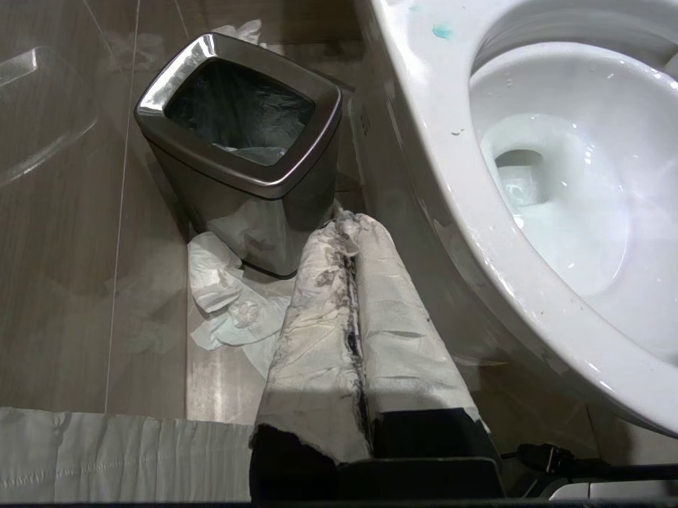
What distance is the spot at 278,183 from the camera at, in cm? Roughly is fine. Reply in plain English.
In camera coordinates, the spot at 278,183 has a depth of 50cm.

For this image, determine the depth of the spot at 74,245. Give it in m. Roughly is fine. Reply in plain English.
Looking through the camera, the spot at 74,245 is about 0.39m away.

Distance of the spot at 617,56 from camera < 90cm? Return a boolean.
True

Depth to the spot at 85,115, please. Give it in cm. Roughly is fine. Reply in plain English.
The distance between the lens and the spot at 85,115 is 43cm.

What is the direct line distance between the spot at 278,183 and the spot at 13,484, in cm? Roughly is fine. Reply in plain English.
The distance from the spot at 278,183 to the spot at 13,484 is 39cm.

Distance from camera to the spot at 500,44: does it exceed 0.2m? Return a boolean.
True

